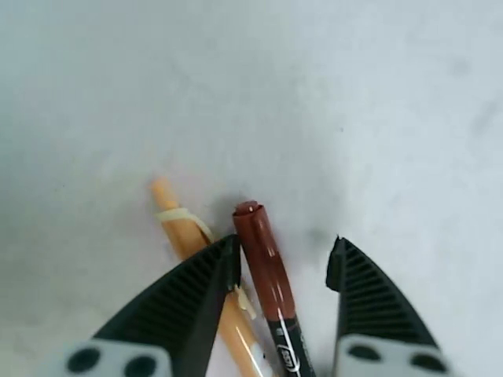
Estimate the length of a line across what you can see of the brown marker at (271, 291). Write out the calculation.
Real span ~ 1.2 cm
Edges: (258, 296), (289, 286)
Apparent span = sqrt((289 - 258)**2 + (296 - 286)**2) = 33 px
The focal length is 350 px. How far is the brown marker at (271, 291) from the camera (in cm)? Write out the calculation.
Distance from the camera = focal length * real span / apparent span = 350 * 1.2 / 33 = 12.7 cm
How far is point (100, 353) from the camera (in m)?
0.076
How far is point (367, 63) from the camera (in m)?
0.136
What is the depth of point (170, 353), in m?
0.081
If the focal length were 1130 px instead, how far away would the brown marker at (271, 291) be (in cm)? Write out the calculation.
Distance from the camera = focal length * real span / apparent span = 1130 * 1.2 / 33 = 41.1 cm
